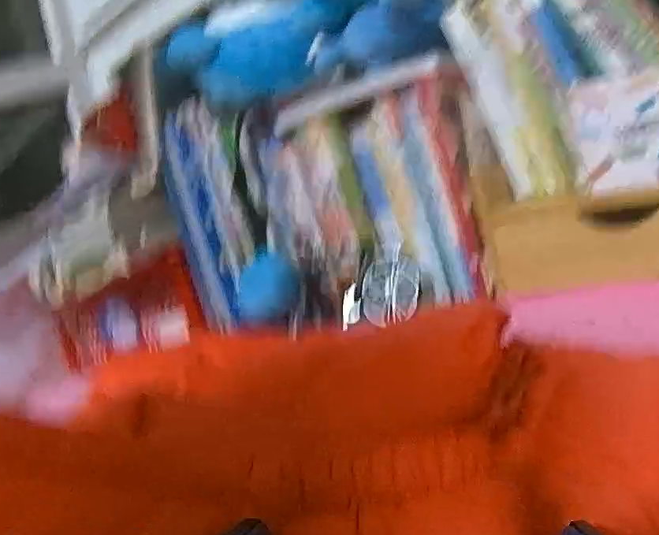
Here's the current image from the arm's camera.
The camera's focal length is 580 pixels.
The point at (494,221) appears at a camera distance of 51.6 centimeters.
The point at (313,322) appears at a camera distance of 64.4 centimeters.
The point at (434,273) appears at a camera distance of 60.2 centimeters.
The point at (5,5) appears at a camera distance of 95.8 centimeters.
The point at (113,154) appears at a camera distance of 70.7 centimeters.
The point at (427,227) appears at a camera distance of 59.5 centimeters.
